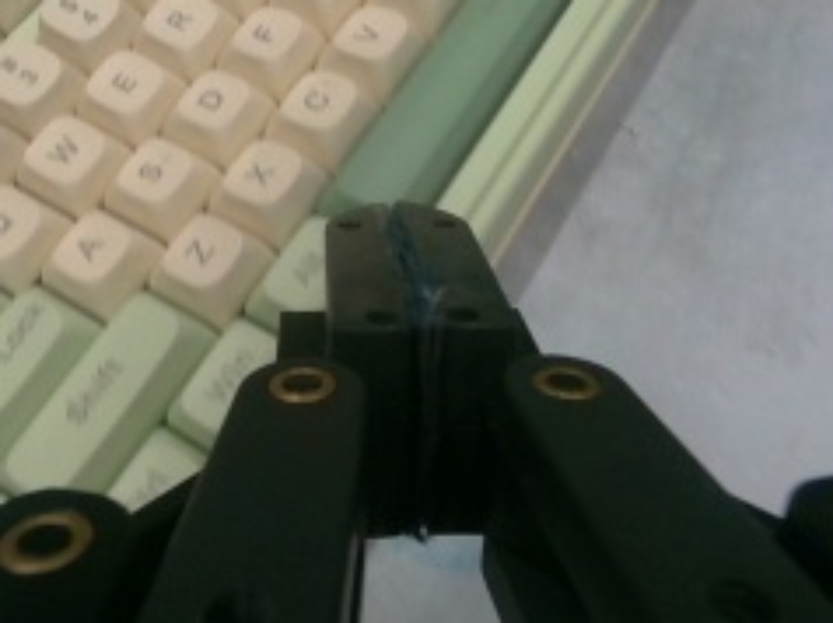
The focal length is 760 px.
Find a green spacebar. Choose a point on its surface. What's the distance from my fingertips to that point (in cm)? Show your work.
Where the fingertips would meet: pixel (384, 286), depth ≈ 10.8 cm
Green spacebar: pixel (407, 152), depth ≈ 14.0 cm
Forward = object depth − fingertip depth = 14.0 − 10.8 = 3.2 cm
Right of the fingertips ≈ 0.6 cm
Down from the fingertips ≈ -2.6 cm
Distance = √(forward² + right² + down²) = √(3.2² + 0.6² + (-2.6)²) = 4.2 cm
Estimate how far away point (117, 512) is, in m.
0.066
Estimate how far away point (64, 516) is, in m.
0.065
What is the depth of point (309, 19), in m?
0.157
